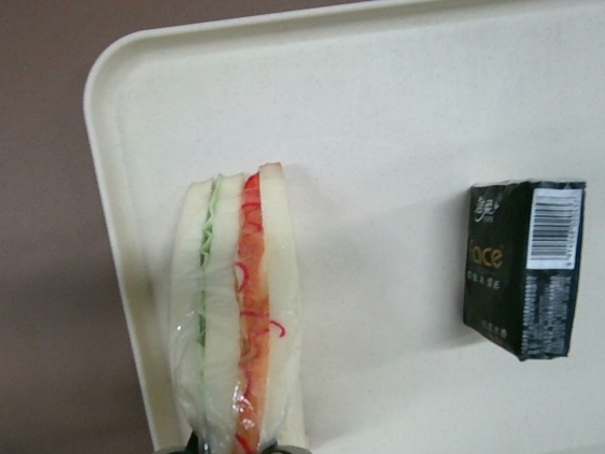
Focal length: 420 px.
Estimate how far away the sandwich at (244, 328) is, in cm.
14.7
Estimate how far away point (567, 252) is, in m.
0.171
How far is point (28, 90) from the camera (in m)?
0.203
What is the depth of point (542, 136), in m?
0.218
